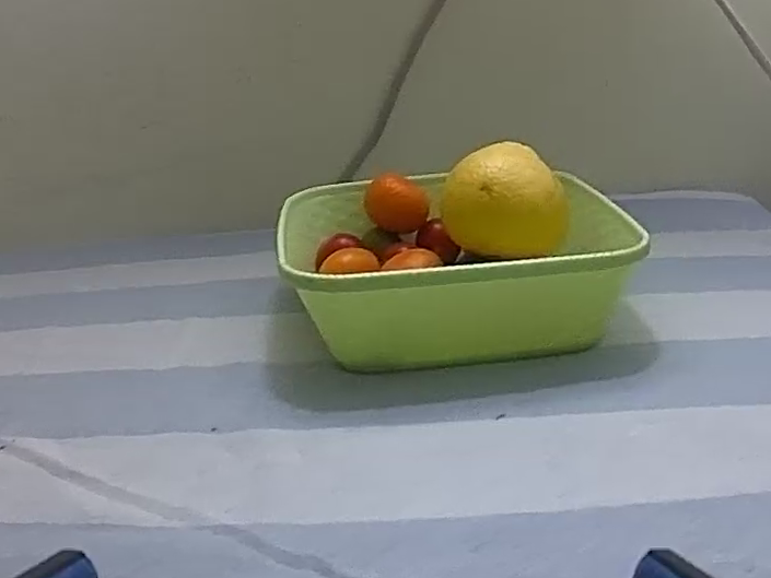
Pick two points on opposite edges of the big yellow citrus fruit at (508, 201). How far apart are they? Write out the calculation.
Real size ≈ 6.3 cm
Edge pixels: (440, 201), (568, 201)
Size in the image = 568 - 440 = 128 px
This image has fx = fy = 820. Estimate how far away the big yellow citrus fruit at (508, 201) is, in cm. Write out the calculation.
Depth = focal length * real size / size in the image = 820 * 6.3 / 128 = 40.4 cm
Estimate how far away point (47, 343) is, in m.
0.445
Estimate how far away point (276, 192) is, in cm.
62.4
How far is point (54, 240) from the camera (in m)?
0.641
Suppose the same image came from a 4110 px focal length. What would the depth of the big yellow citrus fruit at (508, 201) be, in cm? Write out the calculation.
Depth = focal length * real size / size in the image = 4110 * 6.3 / 128 = 202.3 cm
